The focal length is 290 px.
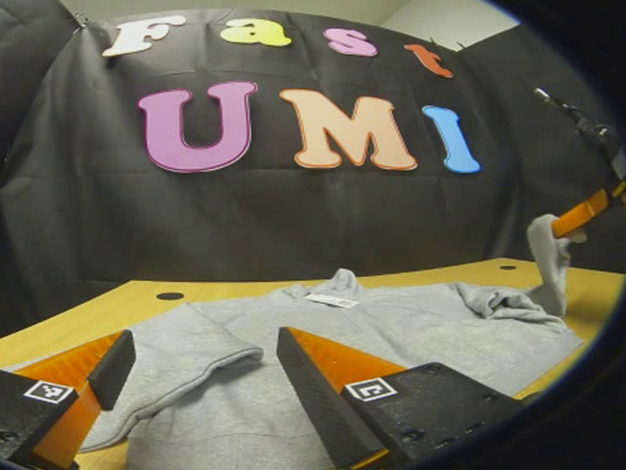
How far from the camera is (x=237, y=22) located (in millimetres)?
636

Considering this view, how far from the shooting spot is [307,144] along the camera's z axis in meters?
0.658

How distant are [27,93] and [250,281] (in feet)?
2.840

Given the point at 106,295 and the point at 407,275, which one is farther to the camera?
the point at 407,275

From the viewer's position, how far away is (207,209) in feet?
1.968

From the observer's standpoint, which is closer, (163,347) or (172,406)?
(172,406)

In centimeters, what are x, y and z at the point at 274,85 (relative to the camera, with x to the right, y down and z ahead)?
(-6.9, -43.8, 65.6)

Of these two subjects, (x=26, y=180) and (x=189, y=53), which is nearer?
(x=26, y=180)

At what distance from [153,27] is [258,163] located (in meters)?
0.626

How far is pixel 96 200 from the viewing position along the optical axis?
1.704 ft

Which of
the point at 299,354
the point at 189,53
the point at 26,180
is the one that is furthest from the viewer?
the point at 189,53

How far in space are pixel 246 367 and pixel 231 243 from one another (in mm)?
435

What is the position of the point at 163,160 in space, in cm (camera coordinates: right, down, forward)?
(-32.3, -19.3, 55.5)

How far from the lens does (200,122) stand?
592mm

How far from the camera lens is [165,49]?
0.568 meters

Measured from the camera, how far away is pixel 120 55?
0.522 meters

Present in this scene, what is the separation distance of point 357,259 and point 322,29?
82.5 cm

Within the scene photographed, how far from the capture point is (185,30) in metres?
0.589

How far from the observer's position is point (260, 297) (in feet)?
1.474

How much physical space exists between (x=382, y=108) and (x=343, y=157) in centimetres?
24.0

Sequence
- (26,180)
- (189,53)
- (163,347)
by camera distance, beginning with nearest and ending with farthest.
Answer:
(163,347) < (26,180) < (189,53)

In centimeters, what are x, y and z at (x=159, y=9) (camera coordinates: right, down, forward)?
(-41.0, -88.0, 58.0)

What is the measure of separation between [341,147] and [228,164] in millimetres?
284
